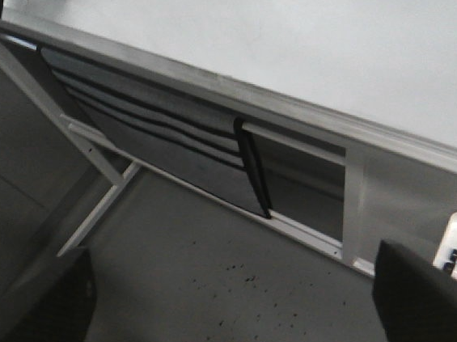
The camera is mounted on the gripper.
Input: side-to-side offset of the whiteboard located at 298,35 from fingertips
Give it in m.
Output: 0.051 m to the right
Input: How far must the end effector move forward until its tips are level with the whiteboard located at 298,35 in m?
Output: around 0.229 m
